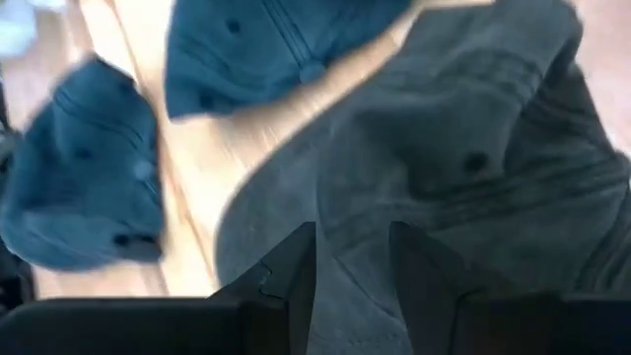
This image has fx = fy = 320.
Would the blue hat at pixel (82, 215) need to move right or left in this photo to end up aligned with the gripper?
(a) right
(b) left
a
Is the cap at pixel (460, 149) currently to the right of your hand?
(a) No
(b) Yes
b
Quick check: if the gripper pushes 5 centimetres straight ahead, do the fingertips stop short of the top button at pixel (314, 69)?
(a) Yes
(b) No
a
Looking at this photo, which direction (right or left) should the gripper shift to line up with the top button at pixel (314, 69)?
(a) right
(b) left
b
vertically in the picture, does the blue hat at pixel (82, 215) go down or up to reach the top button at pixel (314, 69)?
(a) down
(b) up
b
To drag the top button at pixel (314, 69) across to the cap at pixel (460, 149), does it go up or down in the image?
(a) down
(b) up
a
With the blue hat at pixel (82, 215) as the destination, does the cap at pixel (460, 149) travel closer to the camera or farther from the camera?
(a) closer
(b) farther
b
